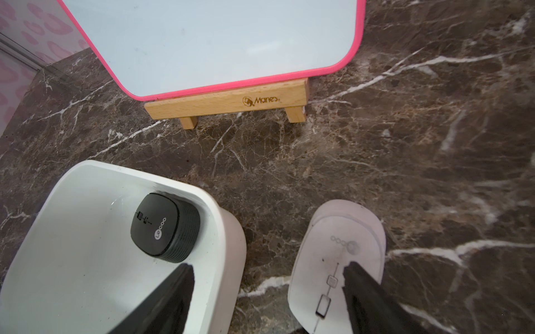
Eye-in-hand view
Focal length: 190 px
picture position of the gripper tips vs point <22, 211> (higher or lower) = Lower.
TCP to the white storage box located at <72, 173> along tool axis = 13.1 centimetres.
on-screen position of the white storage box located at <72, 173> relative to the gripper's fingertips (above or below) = Above.
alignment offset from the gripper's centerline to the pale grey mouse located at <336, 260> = 5.1 centimetres to the right and 2.9 centimetres down.
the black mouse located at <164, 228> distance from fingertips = 14.0 centimetres.
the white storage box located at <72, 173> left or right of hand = Left.
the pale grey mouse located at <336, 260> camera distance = 13.5 centimetres.
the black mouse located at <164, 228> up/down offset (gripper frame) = 4.9 centimetres down.
